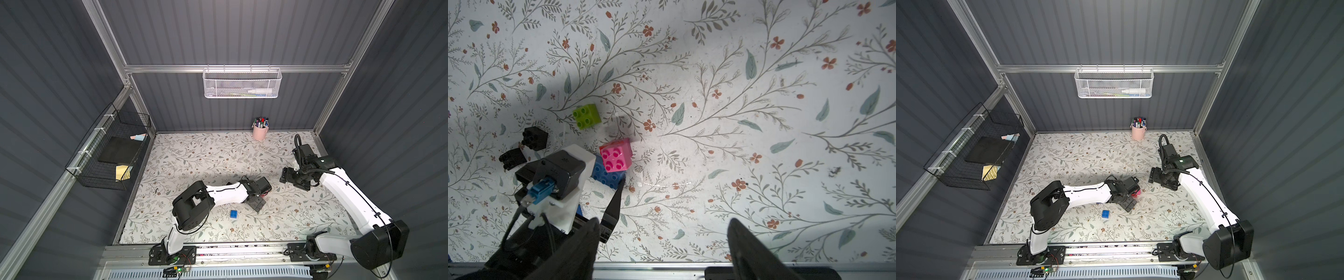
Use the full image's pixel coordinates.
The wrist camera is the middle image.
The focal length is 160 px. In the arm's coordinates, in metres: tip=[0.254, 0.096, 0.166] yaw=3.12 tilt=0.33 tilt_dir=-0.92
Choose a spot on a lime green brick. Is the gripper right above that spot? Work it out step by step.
Lime green brick: at (586, 116)
Going straight down, the gripper lands at: (688, 150)
Gap right in the picture ≈ -0.162 m
Gap up in the picture ≈ 0.048 m
Picture right, in the arm's axes = (cos(yaw), sin(yaw)) = (cos(3.12), sin(3.12)) = (-1.000, 0.022)
Picture up, in the arm's axes = (-sin(yaw), cos(yaw)) = (-0.022, -1.000)
Move = gap right × picture right + gap up × picture up = -0.162 × (-1.000, 0.022) + 0.048 × (-0.022, -1.000) = (0.161, -0.052) m
Target = tip + move = (0.254, 0.096) + (0.161, -0.052) = (0.415, 0.044) m
Length of the move = √(0.161² + (-0.052)²) = 0.169 m
Lined up (within 0.02 m)? 0.169 ≥ 0.02, so no
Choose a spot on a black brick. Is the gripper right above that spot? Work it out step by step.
Black brick: at (534, 138)
Going straight down, the gripper lands at: (688, 150)
Gap right in the picture ≈ -0.272 m
Gap up in the picture ≈ 0.008 m
Picture right, in the arm's axes = (cos(yaw), sin(yaw)) = (cos(3.12), sin(3.12)) = (-1.000, 0.022)
Picture up, in the arm's axes = (-sin(yaw), cos(yaw)) = (-0.022, -1.000)
Move = gap right × picture right + gap up × picture up = -0.272 × (-1.000, 0.022) + 0.008 × (-0.022, -1.000) = (0.272, -0.014) m
Target = tip + move = (0.254, 0.096) + (0.272, -0.014) = (0.526, 0.082) m
Length of the move = √(0.272² + (-0.014)²) = 0.272 m
Lined up (within 0.02 m)? 0.272 ≥ 0.02, so no
